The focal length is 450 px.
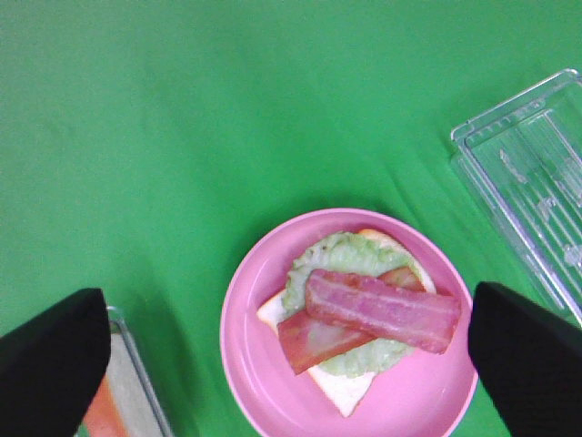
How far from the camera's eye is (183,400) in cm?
37.8

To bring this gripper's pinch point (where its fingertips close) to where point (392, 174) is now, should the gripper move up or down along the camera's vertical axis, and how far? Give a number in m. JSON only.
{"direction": "up", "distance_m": 0.055}

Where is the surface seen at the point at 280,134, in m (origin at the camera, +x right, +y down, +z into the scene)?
(-0.008, -0.062, 0.432)

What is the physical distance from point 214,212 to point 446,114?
0.244 m

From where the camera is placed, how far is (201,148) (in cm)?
42.7

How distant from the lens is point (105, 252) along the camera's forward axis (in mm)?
404

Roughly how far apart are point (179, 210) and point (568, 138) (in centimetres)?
37.7

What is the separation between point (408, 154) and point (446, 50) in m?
0.120

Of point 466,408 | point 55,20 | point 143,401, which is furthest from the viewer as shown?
point 55,20

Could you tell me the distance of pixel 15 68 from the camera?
442 mm

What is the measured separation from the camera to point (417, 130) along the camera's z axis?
1.431 ft

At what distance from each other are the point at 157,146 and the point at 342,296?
22.1 cm

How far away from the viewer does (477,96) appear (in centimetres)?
44.6

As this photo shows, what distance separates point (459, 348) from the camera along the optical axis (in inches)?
14.70

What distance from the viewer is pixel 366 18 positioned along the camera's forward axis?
1.519 feet

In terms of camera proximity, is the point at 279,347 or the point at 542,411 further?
the point at 279,347

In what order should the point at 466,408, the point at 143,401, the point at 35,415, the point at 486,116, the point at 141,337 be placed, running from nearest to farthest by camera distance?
1. the point at 35,415
2. the point at 143,401
3. the point at 466,408
4. the point at 141,337
5. the point at 486,116

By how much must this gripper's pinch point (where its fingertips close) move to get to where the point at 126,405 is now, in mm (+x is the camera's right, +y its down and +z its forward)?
(-100, 96, 158)

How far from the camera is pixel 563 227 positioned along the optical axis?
0.414m

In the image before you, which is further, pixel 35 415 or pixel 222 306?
pixel 222 306

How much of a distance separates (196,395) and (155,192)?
181 mm

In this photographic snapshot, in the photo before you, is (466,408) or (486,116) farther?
(486,116)

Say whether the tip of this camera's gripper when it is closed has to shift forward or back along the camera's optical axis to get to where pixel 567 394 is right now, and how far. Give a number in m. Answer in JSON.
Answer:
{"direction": "back", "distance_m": 0.037}

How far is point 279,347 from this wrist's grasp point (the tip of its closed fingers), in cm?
28.0

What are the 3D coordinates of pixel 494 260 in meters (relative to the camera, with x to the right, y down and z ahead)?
(0.185, 0.056, 0.408)

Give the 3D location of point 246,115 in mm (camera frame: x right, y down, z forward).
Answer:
(-41, -81, 436)
